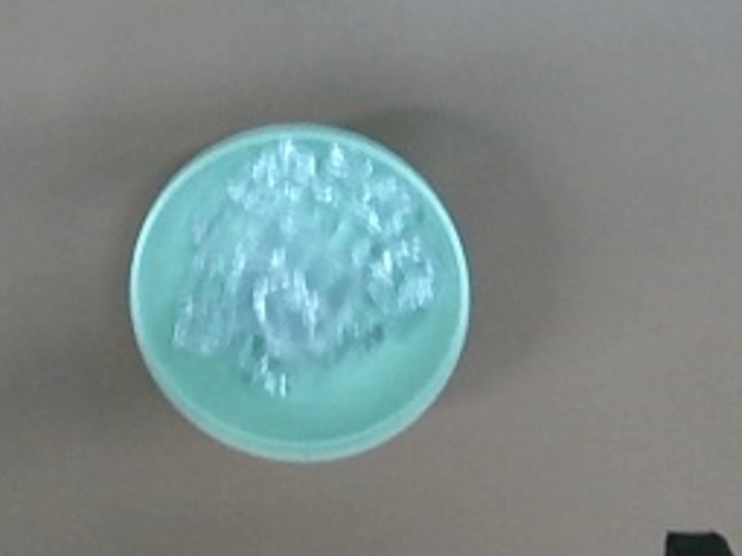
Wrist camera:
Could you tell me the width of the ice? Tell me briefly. The width of the ice is 108 millimetres.
